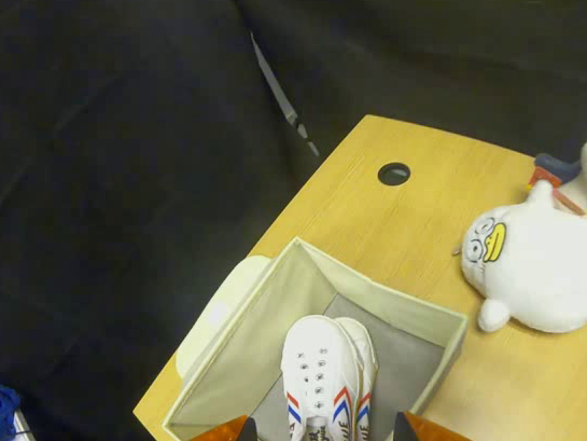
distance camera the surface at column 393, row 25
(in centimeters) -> I'd say 54.5 centimeters.
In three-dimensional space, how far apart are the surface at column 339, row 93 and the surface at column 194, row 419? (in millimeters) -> I'd say 823 millimeters.
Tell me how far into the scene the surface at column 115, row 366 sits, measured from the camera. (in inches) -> Close to 35.4 inches.
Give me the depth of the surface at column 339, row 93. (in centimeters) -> Depth: 82.5 centimeters.
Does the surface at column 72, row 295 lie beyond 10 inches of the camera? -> Yes.
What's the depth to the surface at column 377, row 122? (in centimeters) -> Maybe 74.4 centimeters.
